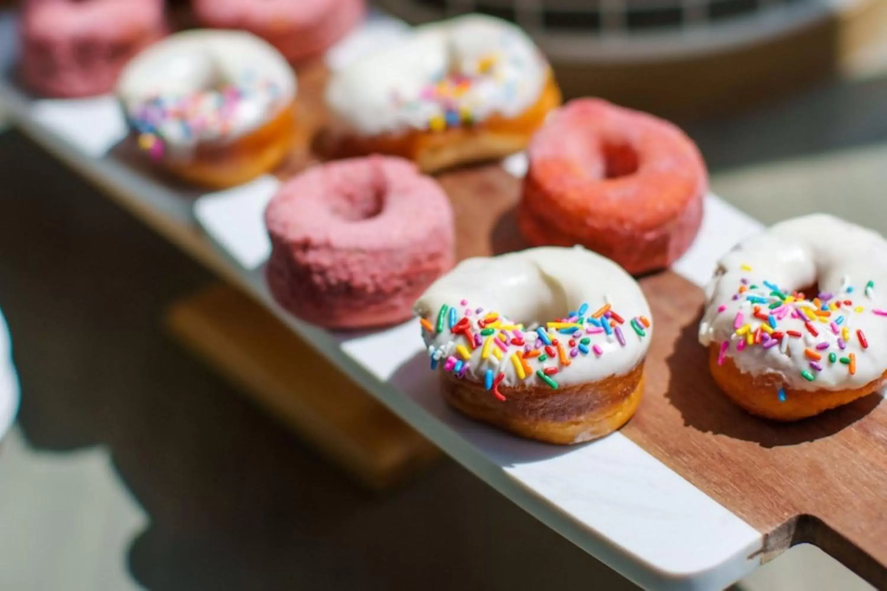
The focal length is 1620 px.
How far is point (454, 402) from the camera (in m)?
0.596
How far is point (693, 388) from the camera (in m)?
0.605
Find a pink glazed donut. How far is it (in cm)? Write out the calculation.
Position in the image: (357, 241)
Edge pixels: (267, 280), (448, 202)
Apparent span = √((448 - 267)² + (280 - 202)²) = 197 px
Real span ≈ 7.7 cm
Distance from the camera = focal length × real span / apparent span = 1620 × 7.7 / 197 = 63.3 cm
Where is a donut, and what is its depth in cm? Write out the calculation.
Position in the image: (540, 342)
Edge pixels: (416, 313), (643, 365)
Apparent span = √((643 - 416)² + (365 - 313)²) = 233 px
Real span ≈ 8.4 cm
Distance from the camera = focal length × real span / apparent span = 1620 × 8.4 / 233 = 58.4 cm
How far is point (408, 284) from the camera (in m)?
0.634
